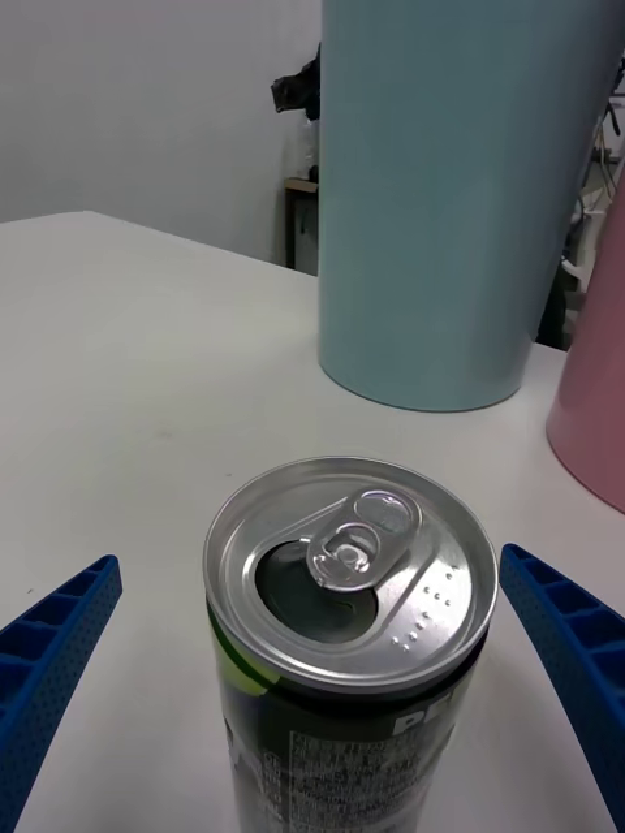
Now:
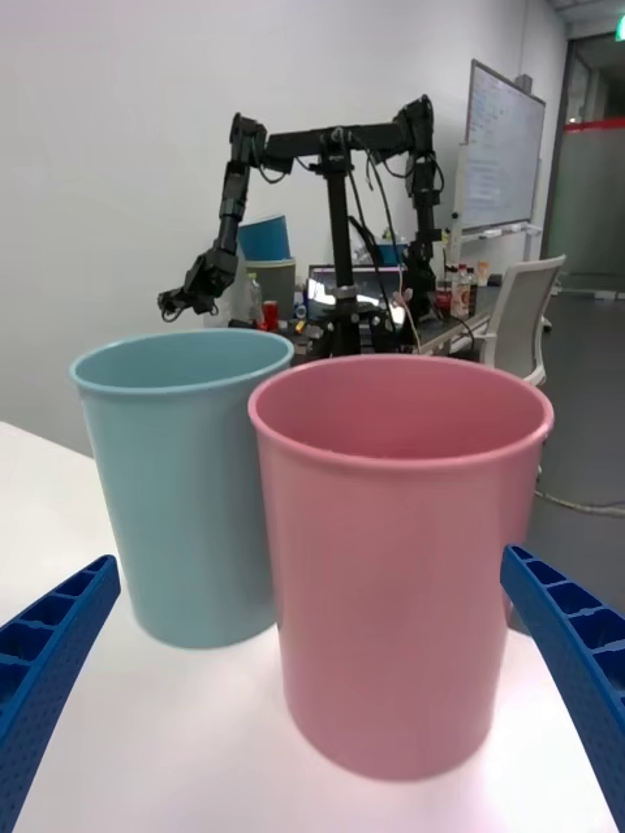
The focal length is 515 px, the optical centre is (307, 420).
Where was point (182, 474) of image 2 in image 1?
[499, 120]
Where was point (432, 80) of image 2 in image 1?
out of view
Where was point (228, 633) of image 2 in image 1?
[468, 394]
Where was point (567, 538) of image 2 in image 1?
out of view
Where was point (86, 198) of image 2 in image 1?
out of view
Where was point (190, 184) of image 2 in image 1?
out of view
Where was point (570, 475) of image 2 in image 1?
out of view
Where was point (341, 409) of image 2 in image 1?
out of view
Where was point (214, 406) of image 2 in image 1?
out of view
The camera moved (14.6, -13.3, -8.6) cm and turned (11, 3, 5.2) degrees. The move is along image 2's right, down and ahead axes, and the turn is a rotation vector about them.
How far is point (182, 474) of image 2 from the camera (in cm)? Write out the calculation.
Same point in image 1: (499, 120)
Lens distortion: small
With the camera's turn undone = (499, 120) rotated by (-11, -3, -5.2) degrees = (433, 231)
Shift in x = 433 − 182 = 251 px
Pixels from centre = 433 − 307 = 126 px
Depth = (focal length × move right − pixels from centre × move ahead) ÷ shift = (515 × 14.6 − 126 × (-8.6)) ÷ 251 = (7519 − (-1083.6)) ÷ 251 = 8602.6 ÷ 251 = 34.3 cm
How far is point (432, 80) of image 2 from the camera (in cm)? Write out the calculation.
Same point in image 1: out of view, so can't triangulate
Depth ≈ 309.2 cm
